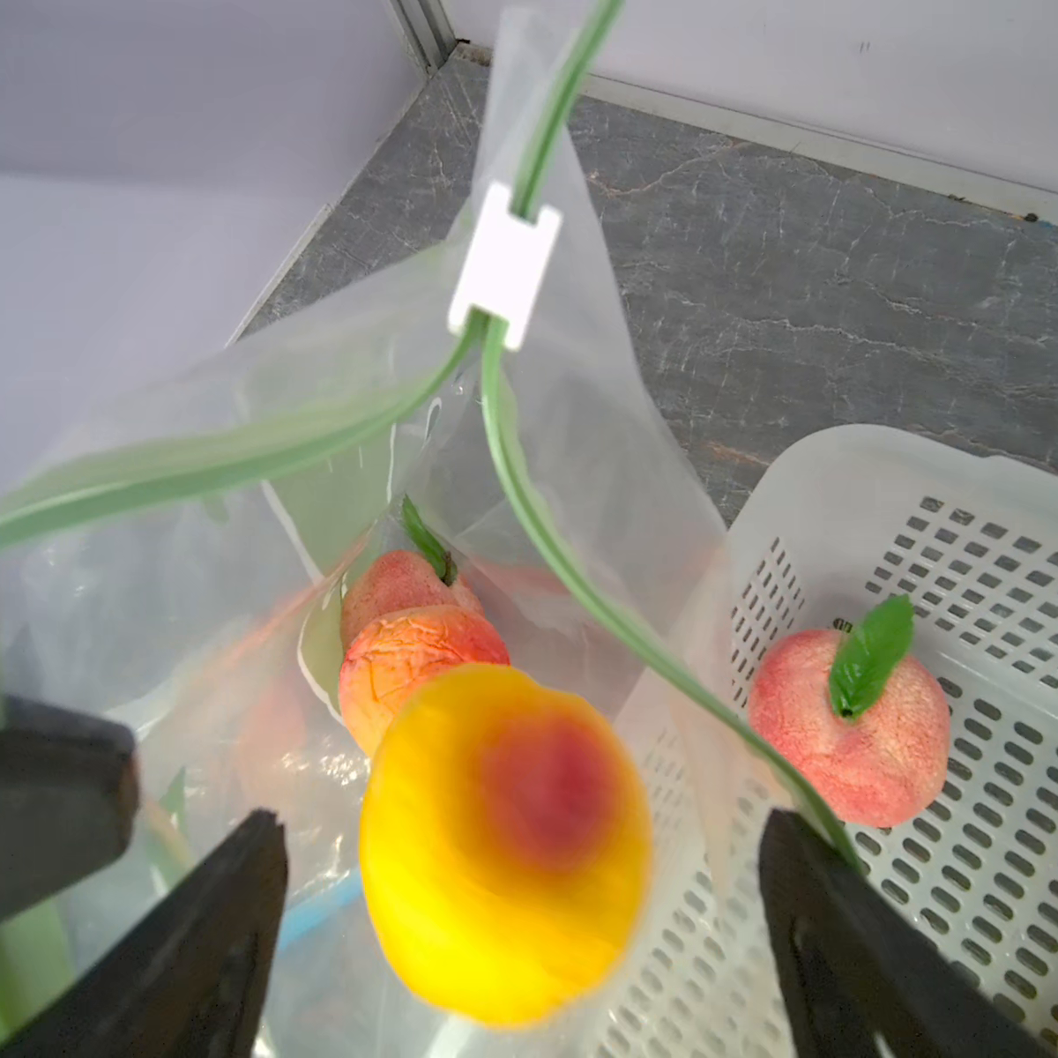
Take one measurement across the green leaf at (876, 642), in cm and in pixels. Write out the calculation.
Actual span: about 5.0 cm
Endpoints: (835, 711), (905, 596)
Span in pixels = sqrt((905 - 835)^2 + (711 - 596)^2) = 135 px
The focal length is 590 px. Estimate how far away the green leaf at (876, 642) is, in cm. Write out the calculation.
Distance from the camera = focal length * actual span / span in pixels = 590 * 5.0 / 135 = 21.9 cm
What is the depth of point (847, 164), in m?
0.379
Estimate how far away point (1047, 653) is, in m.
0.237
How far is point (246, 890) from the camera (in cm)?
8.5
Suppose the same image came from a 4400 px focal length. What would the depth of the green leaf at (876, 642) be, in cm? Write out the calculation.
Distance from the camera = focal length * actual span / span in pixels = 4400 * 5.0 / 135 = 163.0 cm
